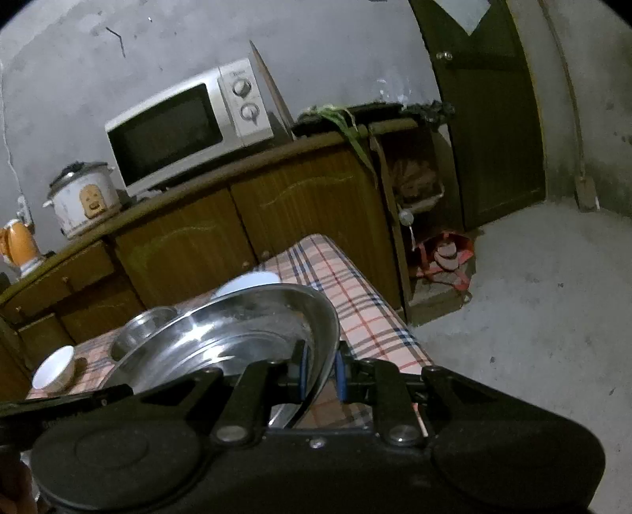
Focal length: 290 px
Please give distance of the point at column 239, row 225 from the point at column 164, row 187. [millimetres] Number only.

287

How much farther into the scene does the point at column 396, row 199 lie than the point at column 239, row 225 (millimetres)? Number only.

153

what is distance of the point at column 197, row 361 to the camera
[millimetres] Number only.

203

